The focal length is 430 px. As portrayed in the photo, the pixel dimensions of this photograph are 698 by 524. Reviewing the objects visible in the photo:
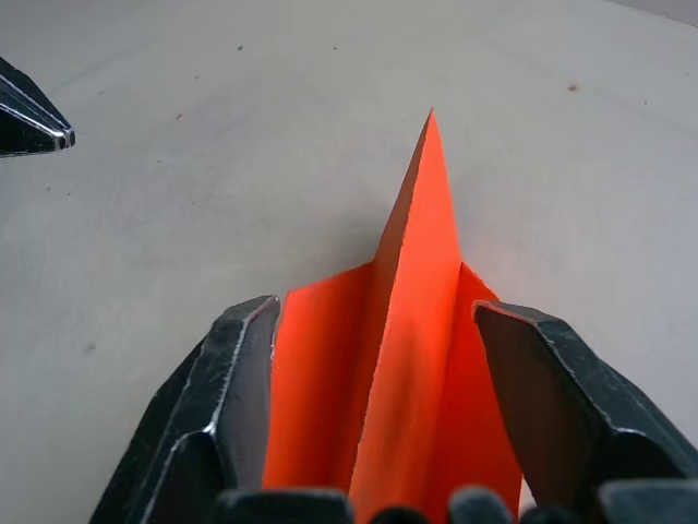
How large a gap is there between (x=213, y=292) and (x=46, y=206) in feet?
0.369

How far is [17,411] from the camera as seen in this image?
0.497 ft

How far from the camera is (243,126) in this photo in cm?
20.5

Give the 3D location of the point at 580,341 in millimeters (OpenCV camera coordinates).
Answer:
(40, 14, 73)

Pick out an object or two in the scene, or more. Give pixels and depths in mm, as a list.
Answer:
- fin (421,273): 119 mm

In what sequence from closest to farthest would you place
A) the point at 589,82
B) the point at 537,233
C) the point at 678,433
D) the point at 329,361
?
the point at 678,433, the point at 329,361, the point at 537,233, the point at 589,82

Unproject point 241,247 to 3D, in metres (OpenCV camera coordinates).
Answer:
(-0.043, -0.005, 0.169)

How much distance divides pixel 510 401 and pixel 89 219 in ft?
0.632

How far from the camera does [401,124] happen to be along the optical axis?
0.605 ft

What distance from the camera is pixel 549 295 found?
135 millimetres

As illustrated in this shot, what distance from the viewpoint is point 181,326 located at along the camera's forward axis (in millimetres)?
156

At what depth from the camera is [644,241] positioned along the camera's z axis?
137mm

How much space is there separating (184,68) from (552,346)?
0.805 feet

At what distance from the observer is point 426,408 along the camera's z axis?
0.103 meters

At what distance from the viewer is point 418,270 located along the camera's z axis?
0.386 feet

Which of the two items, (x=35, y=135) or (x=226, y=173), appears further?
(x=226, y=173)

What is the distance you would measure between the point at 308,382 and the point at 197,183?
0.378 feet
